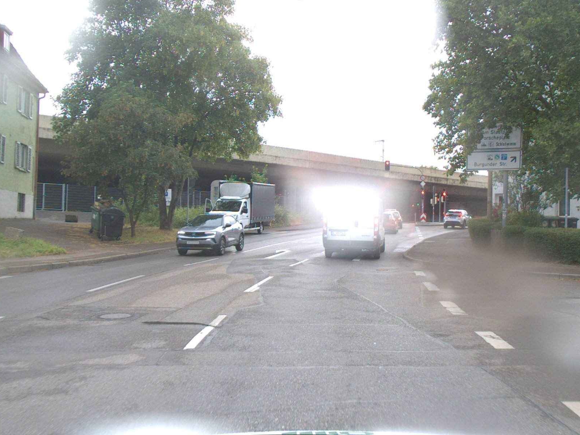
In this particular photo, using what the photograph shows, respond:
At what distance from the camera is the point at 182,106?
30154mm

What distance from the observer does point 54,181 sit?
255 ft

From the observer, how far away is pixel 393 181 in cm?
7524

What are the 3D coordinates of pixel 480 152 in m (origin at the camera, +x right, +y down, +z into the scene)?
(7.12, -2.34, 21.80)

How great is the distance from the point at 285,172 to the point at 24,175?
35.9 metres

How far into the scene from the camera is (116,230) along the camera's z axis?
2641 centimetres

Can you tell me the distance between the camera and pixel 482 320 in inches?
349

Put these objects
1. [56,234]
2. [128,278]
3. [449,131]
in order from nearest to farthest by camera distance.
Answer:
[128,278]
[449,131]
[56,234]

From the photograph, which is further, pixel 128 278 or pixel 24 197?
pixel 24 197

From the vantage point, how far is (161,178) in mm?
25444

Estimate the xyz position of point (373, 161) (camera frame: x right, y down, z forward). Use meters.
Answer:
(10.04, -6.40, 70.14)

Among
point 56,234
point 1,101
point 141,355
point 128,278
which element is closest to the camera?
point 141,355

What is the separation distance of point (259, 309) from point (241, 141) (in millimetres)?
25016

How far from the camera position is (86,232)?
28319mm

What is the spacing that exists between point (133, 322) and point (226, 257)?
1342 centimetres

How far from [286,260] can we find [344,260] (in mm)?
2069

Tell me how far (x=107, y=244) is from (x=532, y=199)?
19549 millimetres

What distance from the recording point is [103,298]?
1090cm

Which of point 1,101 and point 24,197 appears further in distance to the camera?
point 24,197

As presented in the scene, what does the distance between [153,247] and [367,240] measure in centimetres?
960

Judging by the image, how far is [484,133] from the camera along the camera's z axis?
21673 mm

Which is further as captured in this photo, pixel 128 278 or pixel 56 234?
pixel 56 234

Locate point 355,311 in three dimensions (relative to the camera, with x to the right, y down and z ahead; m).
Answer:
(1.08, 1.48, 9.69)
